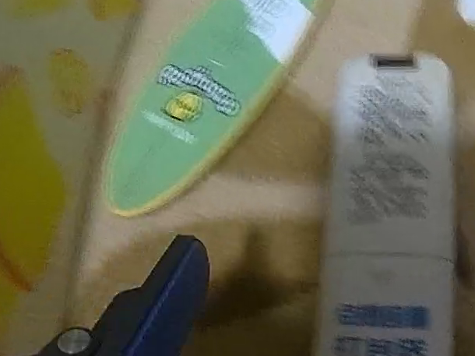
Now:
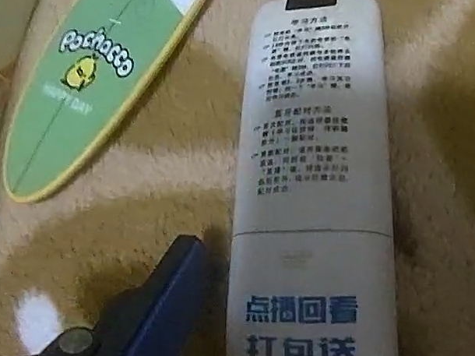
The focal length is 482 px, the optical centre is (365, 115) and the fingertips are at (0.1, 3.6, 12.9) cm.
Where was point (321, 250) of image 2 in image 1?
[401, 270]
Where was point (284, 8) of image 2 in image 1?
[370, 65]
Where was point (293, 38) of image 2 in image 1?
[381, 95]
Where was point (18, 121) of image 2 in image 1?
[121, 143]
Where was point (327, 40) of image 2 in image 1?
[409, 99]
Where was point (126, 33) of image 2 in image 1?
[227, 74]
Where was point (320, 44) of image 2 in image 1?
[403, 101]
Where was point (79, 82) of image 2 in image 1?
[182, 113]
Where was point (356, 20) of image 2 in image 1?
[432, 83]
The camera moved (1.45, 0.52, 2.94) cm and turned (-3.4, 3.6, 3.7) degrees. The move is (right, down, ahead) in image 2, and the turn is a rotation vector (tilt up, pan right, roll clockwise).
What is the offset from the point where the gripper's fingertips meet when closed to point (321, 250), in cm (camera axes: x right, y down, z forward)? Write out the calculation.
In image 1: (401, 270)
Lens distortion: small
With the camera's turn undone = (401, 270) rotated by (3.4, -3.6, -3.7) degrees = (379, 237)
Parallax in x = 379 - 321 = 58 px
Pixels from centre = 379 - 365 = 14 px
Depth = (focal length · move right - pixels from centre · move ahead) / parallax = (482 · 1.45 - 14 · 2.94) / 58 = (698.9 - 41.16) / 58 = 657.74 / 58 = 11.3 cm
Right of the camera ≈ -1.1 cm
Down from the camera ≈ 3.3 cm
Offset = (right, down, depth) - fingertips = (-1.1, 3.3, 11.3) - (0.1, 3.6, 12.9) = (-1.2, -0.3, -1.6) cm
Between the fingers? yes
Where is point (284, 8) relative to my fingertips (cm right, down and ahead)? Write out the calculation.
In image 1: (370, 65)
Lens distortion: small
With the camera's turn undone = (370, 65) rotated by (3.4, -3.6, -3.7) degrees = (335, 37)
Parallax in x = 335 - 284 = 51 px
Pixels from centre = 335 - 365 = -30 px
Depth = (focal length · move right - pixels from centre · move ahead) / parallax = (482 · 1.45 - (-30) · 2.94) / 51 = (698.9 - (-88.2)) / 51 = 787.1 / 51 = 15.4 cm
Right of the camera = (x - centre x) · depth / focal length = (284 - 365) · 15.4 / 482 = -2.6 cm
Down from the camera = (y - centre y) · depth / focal length = (8 - 115) · 15.4 / 482 = -3.4 cm
Offset = (right, down, depth) - fingertips = (-2.6, -3.4, 15.4) - (0.1, 3.6, 12.9) = (-2.7, -7.0, 2.5) cm
Between the fingers? no
